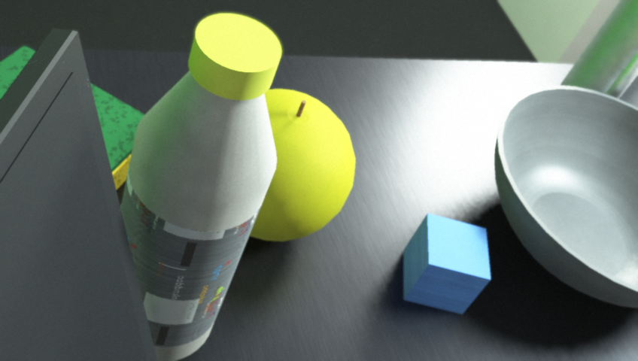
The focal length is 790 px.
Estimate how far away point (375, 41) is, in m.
2.152
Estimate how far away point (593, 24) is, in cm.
217.1
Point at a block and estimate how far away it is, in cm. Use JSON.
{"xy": [445, 264], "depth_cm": 42.5}
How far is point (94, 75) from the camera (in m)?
0.488
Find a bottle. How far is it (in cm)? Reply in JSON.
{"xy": [201, 180], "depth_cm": 28.6}
